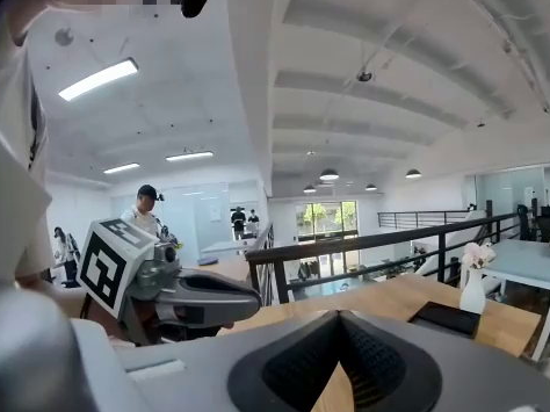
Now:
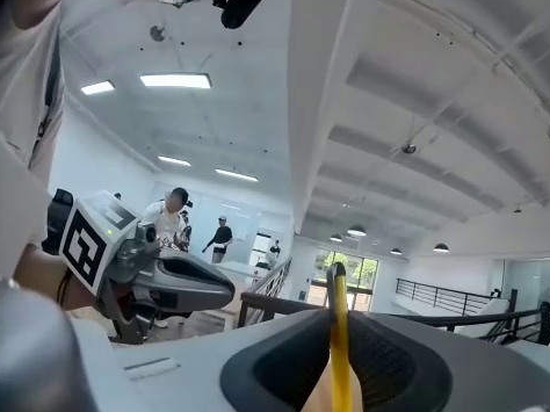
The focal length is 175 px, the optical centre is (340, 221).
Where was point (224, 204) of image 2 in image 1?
[186, 193]
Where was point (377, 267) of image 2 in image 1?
[356, 207]
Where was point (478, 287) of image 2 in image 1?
[455, 203]
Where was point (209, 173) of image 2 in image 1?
[161, 165]
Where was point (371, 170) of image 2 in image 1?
[328, 109]
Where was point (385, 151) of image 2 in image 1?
[339, 85]
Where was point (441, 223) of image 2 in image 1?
[408, 150]
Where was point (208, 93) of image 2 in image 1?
[135, 79]
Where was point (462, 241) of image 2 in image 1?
[432, 164]
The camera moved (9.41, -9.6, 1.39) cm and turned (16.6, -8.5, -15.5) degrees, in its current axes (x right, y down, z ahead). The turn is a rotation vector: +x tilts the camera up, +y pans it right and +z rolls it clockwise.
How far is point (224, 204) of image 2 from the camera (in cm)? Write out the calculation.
In image 1: (186, 193)
Lens distortion: too large to triangulate
Depth: about 500.7 cm
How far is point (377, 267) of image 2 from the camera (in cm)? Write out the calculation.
In image 1: (356, 207)
Lens distortion: small
Corrected for the turn = (356, 207) rotated by (-16.6, 8.5, 15.5) degrees = (380, 267)
Disparity in x = 380 - 377 = 3 px, too small to triangulate
Depth: about 753.8 cm
